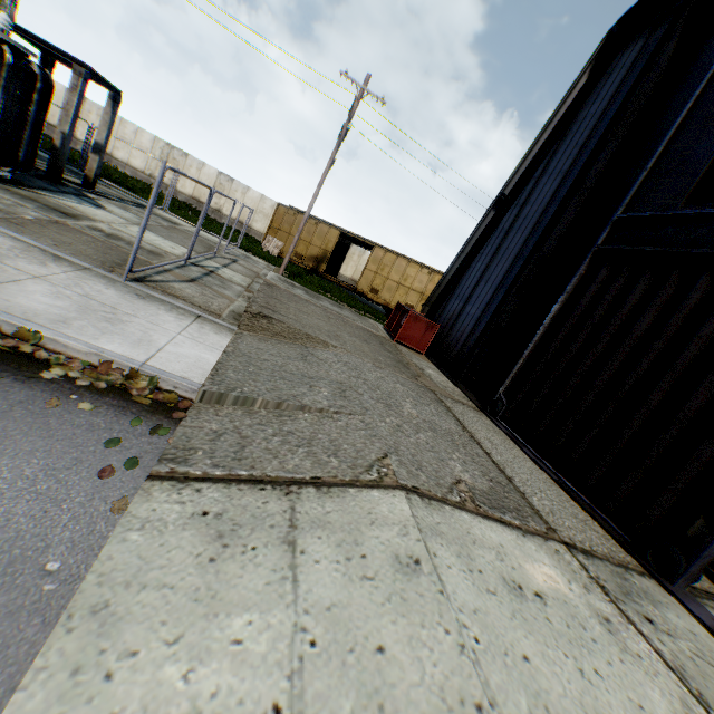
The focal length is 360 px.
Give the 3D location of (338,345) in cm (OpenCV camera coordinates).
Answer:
(-40, -25, 774)

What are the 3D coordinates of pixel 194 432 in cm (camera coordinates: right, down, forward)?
(-174, 81, 382)

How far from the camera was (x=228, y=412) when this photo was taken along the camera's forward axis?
4332 millimetres

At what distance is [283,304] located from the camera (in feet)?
29.3

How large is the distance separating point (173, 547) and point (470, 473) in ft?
11.7

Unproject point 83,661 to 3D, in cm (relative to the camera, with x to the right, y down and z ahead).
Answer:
(-137, 152, 178)

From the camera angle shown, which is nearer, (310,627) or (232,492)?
(310,627)

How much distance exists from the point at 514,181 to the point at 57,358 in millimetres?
13389

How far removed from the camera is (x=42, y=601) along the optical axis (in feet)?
6.47

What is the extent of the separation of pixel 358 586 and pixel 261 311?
223 inches

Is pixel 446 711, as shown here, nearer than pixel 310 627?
Yes

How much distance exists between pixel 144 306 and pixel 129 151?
97.4ft

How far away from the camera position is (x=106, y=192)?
1486cm

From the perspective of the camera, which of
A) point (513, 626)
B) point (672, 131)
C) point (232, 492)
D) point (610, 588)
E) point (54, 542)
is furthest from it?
point (672, 131)

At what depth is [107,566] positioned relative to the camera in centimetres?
226

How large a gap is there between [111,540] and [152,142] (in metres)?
33.7

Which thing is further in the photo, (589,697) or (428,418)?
(428,418)

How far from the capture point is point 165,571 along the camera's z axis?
229cm

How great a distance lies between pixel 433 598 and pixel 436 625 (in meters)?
0.18

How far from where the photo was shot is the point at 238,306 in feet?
28.5

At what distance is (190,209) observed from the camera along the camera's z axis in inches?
1096

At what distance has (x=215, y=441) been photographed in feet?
12.2

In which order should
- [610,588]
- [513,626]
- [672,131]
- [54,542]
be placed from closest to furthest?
1. [54,542]
2. [513,626]
3. [610,588]
4. [672,131]
